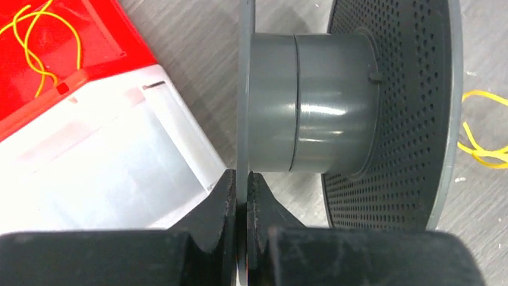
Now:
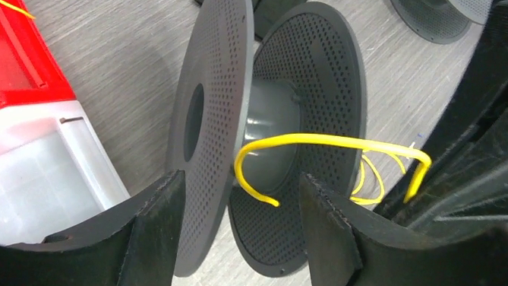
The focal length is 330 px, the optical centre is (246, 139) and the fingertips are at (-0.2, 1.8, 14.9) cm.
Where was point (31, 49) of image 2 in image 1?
[110, 21]
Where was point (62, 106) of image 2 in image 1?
[144, 73]
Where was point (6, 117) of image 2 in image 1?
[92, 91]
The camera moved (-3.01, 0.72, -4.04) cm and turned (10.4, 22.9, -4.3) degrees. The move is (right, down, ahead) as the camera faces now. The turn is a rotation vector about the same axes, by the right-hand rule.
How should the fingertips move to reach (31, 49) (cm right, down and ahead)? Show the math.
In image 1: (110, 21)
Lens distortion: small
With the camera's turn undone = (110, 21) rotated by (-10.4, -22.9, 4.3) degrees = (-61, 44)
Disparity in x = -61 - 31 = -92 px
Pixels from centre = -61 - 246 = -307 px
Depth = (focal length * move right - pixels from centre * move ahead) / disparity = (330 * (-3.01) - (-307) * (-4.04)) / (-92) = (-993.3 - 1240.28) / (-92) = -2233.58 / (-92) = 24.3 cm
Right of the camera ~ -16.1 cm
Down from the camera ~ -6.7 cm
From the fingertips = (right, down, depth) - fingertips = (-16.1, -6.7, 24.3) - (-0.2, 1.8, 14.9) = (-15.9, -8.5, 9.4) cm
Would the fingertips close on that exact spot? no
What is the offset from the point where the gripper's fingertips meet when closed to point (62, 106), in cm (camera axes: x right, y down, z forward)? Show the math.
In image 1: (144, 73)
Lens distortion: small
With the camera's turn undone = (144, 73) rotated by (-10.4, -22.9, 4.3) degrees = (-22, 111)
Disparity in x = -22 - 62 = -84 px
Pixels from centre = -22 - 246 = -268 px
Depth = (focal length * move right - pixels from centre * move ahead) / disparity = (330 * (-3.01) - (-268) * (-4.04)) / (-84) = (-993.3 - 1082.72) / (-84) = -2076.02 / (-84) = 24.7 cm
Right of the camera ~ -14.0 cm
Down from the camera ~ -2.5 cm
From the fingertips = (right, down, depth) - fingertips = (-14.0, -2.5, 24.7) - (-0.2, 1.8, 14.9) = (-13.8, -4.3, 9.8) cm
Would the fingertips close on that exact spot? no
